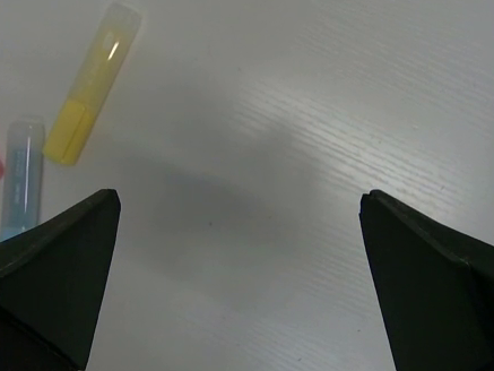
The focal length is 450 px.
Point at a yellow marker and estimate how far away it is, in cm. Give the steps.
Location: (117, 33)
Opposite edges: (56, 161), (128, 8)
Apparent span = √((128 − 56)² + (161 − 8)²) = 169 px
Actual span ≈ 11.5 cm
Depth = focal length × actual span ÷ apparent span = 450 × 11.5 ÷ 169 = 30.6 cm
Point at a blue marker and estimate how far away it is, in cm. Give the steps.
Location: (26, 135)
Opposite edges: (5, 178), (41, 181)
Apparent span = √((41 − 5)² + (181 − 178)²) = 36 px
Actual span ≈ 2.4 cm
Depth = focal length × actual span ÷ apparent span = 450 × 2.4 ÷ 36 = 30.0 cm
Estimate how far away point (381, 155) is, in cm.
29.8
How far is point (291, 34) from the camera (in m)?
0.30
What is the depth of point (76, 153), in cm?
30.4
